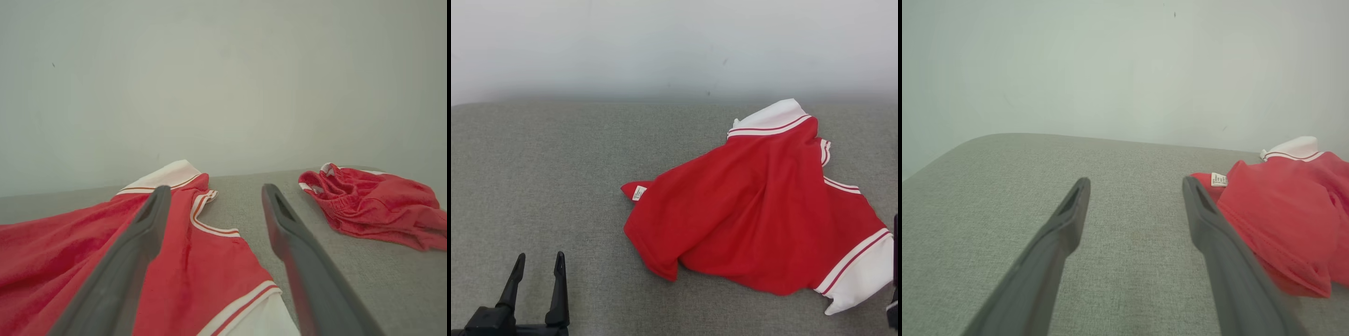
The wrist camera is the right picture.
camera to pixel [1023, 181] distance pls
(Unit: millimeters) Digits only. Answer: 308
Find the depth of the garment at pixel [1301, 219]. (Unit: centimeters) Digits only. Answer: 19.2
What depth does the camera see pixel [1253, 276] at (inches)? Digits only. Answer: 2.3
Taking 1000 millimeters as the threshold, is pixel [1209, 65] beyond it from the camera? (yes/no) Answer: No.
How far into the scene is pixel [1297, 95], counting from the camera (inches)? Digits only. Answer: 22.4
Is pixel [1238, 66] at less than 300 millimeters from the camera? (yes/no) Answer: No.
